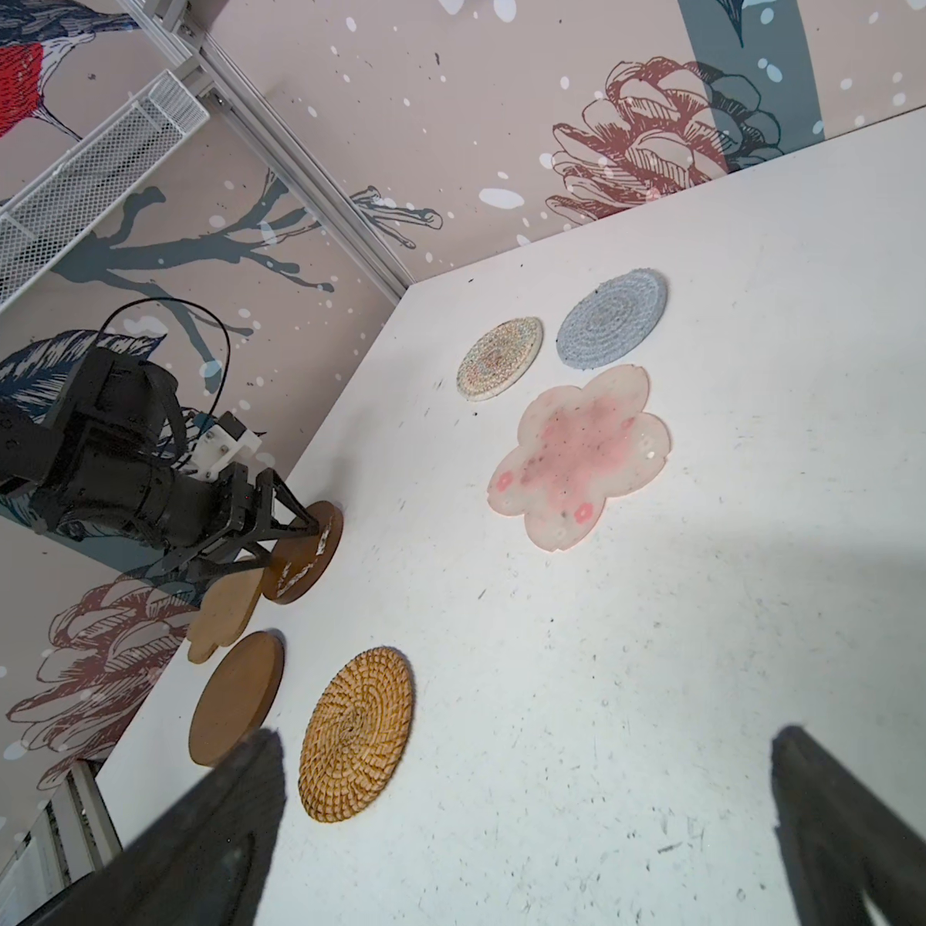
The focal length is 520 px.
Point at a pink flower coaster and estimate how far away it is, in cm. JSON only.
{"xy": [589, 454], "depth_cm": 38.9}
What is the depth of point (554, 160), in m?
0.60
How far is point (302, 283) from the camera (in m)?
0.78
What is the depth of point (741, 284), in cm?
40.0
